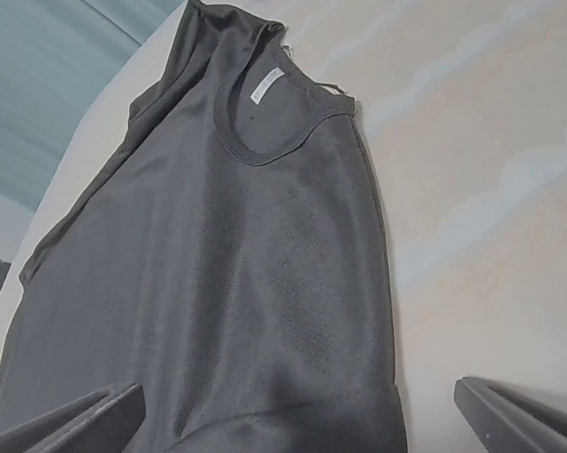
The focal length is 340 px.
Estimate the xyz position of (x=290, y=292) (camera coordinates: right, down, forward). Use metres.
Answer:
(0.003, 0.028, 0.143)

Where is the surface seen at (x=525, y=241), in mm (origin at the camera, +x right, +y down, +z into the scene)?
(75, 5, 92)

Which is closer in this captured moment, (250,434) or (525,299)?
(525,299)

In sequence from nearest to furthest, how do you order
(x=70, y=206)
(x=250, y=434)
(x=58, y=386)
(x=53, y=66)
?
(x=250, y=434), (x=58, y=386), (x=70, y=206), (x=53, y=66)

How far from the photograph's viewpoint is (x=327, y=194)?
154 millimetres

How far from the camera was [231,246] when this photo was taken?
0.181 meters

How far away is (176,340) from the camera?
0.563 ft

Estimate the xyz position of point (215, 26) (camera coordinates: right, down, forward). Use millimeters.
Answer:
(-78, -226, 351)

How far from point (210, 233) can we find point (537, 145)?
6.47 inches

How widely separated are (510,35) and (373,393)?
0.532 ft

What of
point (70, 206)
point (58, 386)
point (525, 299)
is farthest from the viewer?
point (70, 206)

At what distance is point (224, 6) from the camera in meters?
0.329

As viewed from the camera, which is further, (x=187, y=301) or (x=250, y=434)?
(x=187, y=301)

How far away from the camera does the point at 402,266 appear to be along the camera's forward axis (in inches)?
4.70

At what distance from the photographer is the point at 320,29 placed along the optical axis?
24.4cm

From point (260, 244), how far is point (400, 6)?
177mm

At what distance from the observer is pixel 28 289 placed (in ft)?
1.616

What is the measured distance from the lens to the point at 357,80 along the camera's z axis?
0.608ft

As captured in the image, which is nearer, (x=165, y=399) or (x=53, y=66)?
(x=165, y=399)

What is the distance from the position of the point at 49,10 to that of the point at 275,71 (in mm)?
1765

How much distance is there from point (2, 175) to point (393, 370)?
110.73 inches

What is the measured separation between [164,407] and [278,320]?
0.077m

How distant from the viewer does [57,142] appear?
73.59 inches
